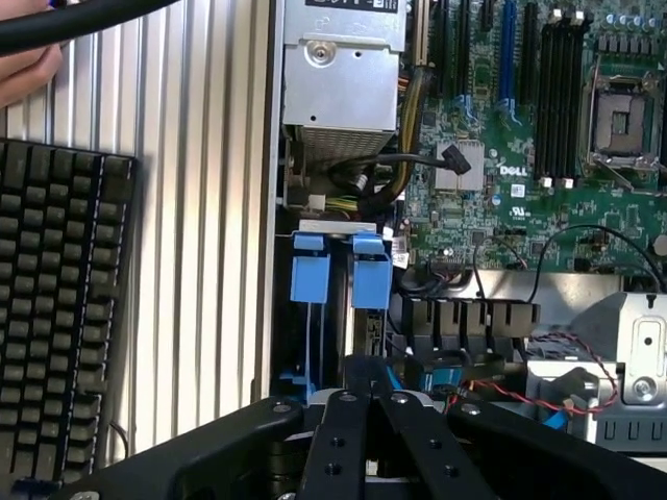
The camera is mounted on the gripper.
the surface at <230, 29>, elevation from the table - 0.00 metres.
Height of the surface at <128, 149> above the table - 0.00 metres.
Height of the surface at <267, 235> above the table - 0.17 metres.
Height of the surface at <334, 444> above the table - 0.30 metres.
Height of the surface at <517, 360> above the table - 0.09 metres.
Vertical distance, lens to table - 0.39 metres.
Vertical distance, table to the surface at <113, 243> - 0.03 metres.
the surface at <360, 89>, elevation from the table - 0.16 metres.
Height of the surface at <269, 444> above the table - 0.29 metres.
